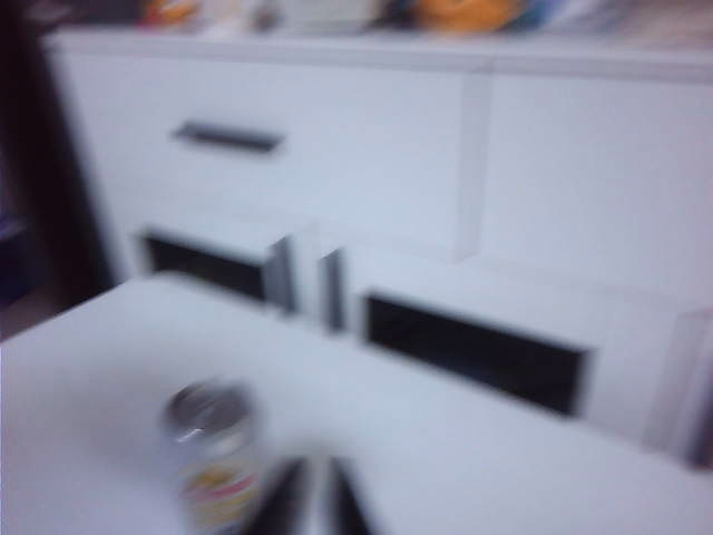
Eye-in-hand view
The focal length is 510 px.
Along the tool axis, the can at (214, 451) sits beyond the tool tip by 6 in.
To be in line with the can at (214, 451), the fingertips should slide 3 in to the left.
